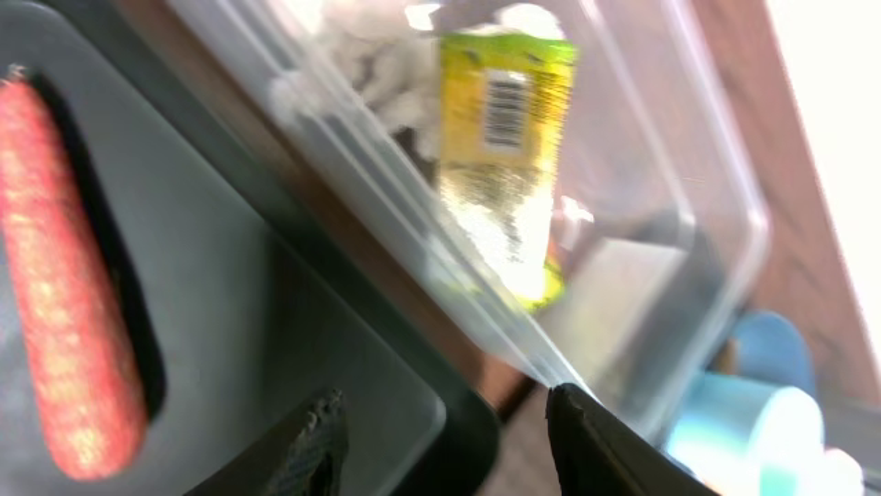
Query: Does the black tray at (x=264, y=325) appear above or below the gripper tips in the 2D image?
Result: Above.
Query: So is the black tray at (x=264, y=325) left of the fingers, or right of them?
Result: Left.
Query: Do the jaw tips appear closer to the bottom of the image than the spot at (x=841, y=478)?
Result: No.
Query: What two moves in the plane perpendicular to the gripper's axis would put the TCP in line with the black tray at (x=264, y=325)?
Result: 0.076 metres left and 0.041 metres down.
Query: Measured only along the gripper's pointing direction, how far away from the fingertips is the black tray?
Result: 0.086 metres.
